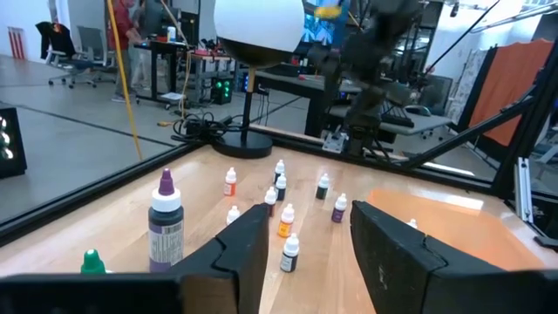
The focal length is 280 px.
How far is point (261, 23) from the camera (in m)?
0.56
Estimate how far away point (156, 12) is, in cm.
388.1
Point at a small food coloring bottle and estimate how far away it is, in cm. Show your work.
Location: (288, 216)
Edges: (282, 237), (290, 204)
Size in pixels = √((290 − 282)² + (237 − 204)²) = 34 px
Actual size ≈ 4.7 cm
Distance = focal length × actual size ÷ size in pixels = 280 × 4.7 ÷ 34 = 38.7 cm
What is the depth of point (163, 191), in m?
0.28
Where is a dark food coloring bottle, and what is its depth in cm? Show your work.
Location: (340, 208)
Edges: (335, 222), (344, 194)
Size in pixels = √((344 − 335)² + (222 − 194)²) = 29 px
Actual size ≈ 4.9 cm
Distance = focal length × actual size ÷ size in pixels = 280 × 4.9 ÷ 29 = 47.3 cm
